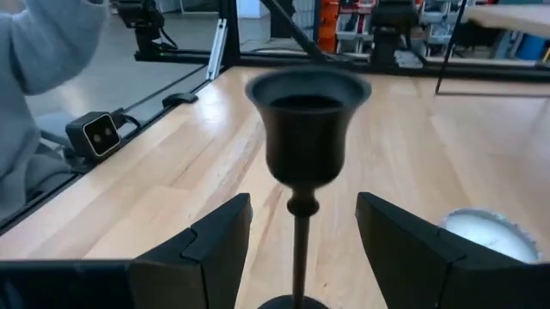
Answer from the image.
distance from fingertips to the black candle stick holder near <306, 98> in mm? Leave out the unit. Answer: 45
